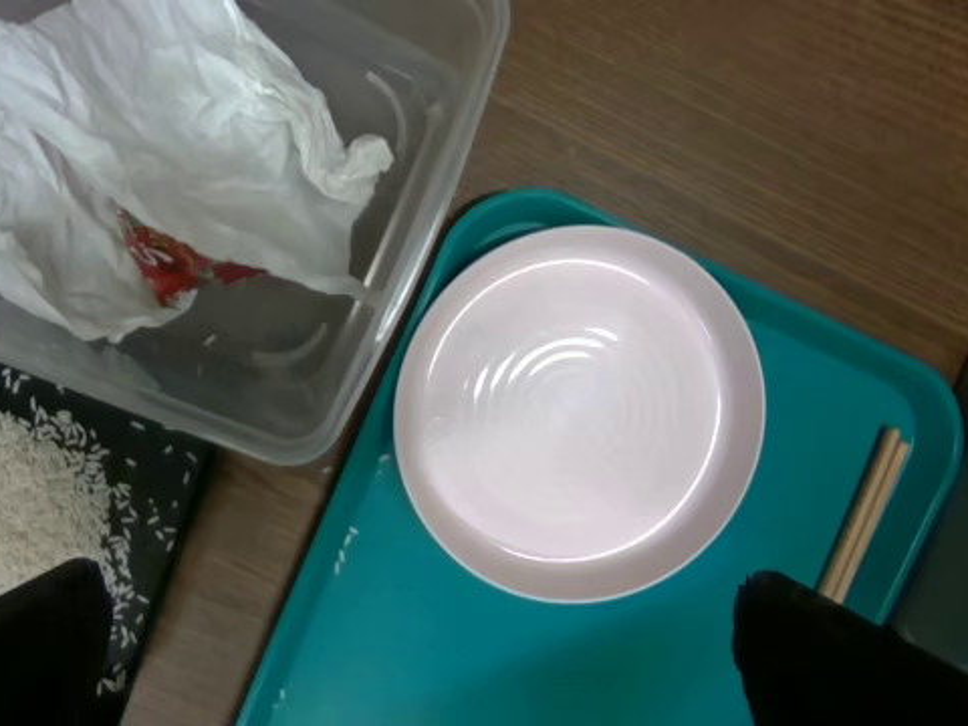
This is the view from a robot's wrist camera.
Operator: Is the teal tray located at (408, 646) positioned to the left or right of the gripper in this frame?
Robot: left
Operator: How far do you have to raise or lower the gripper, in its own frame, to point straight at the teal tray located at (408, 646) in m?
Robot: down: 0.212m
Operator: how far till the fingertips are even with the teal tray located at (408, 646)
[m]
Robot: 0.173m
